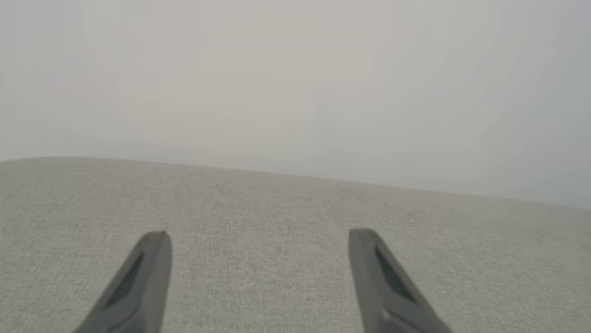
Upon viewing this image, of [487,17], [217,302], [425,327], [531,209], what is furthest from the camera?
[487,17]

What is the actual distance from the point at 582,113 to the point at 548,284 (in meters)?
0.457

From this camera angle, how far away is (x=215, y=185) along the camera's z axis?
0.426 meters

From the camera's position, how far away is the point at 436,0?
58.1 cm

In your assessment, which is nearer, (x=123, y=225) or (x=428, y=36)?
(x=123, y=225)

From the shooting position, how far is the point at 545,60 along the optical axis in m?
0.638

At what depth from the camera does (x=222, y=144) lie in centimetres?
64.3

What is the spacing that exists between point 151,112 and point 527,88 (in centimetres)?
53.3

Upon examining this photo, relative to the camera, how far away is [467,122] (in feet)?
2.202

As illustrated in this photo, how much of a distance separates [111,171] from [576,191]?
71.6cm

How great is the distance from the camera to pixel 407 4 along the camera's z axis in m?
0.579

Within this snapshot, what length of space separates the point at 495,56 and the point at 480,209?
0.295 meters

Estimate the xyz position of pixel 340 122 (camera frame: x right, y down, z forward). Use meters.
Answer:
(0.063, -0.064, 0.649)

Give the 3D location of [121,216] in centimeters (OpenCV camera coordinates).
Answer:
(-14.7, 4.2, 36.7)

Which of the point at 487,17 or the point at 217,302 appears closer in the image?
the point at 217,302

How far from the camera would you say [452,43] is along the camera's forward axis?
611 millimetres

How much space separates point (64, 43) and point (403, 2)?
43.4cm

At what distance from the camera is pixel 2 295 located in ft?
0.901

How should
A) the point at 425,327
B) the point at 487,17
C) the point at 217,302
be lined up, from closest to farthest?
the point at 425,327, the point at 217,302, the point at 487,17

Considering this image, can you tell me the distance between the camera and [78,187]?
16.13 inches

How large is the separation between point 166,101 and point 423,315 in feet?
1.889

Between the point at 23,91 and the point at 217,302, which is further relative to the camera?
the point at 23,91

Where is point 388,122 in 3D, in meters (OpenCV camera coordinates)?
(0.133, -0.064, 0.658)
